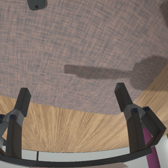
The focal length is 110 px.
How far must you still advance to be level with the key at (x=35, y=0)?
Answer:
It's 2in.
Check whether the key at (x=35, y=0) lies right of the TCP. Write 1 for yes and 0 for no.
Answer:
0
